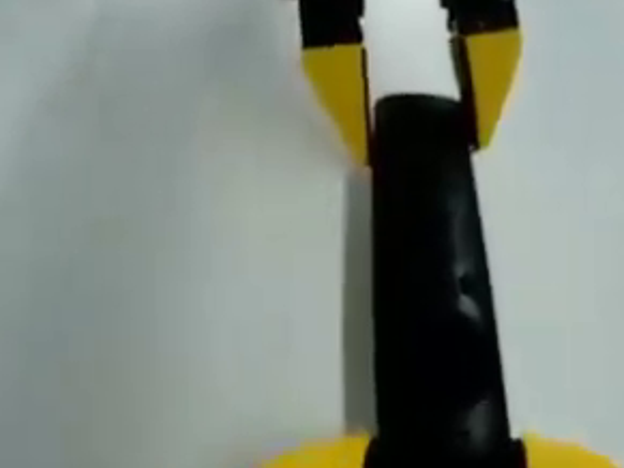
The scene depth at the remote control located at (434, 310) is 121 millimeters.
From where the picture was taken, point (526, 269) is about 170 millimeters away.
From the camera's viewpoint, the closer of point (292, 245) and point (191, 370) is point (191, 370).
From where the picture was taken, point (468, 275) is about 125 millimeters away.
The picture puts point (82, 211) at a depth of 164 millimeters.
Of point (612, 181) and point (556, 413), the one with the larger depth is point (612, 181).
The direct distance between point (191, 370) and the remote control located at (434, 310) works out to 80 millimeters.
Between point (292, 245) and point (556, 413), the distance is 116 millimeters.
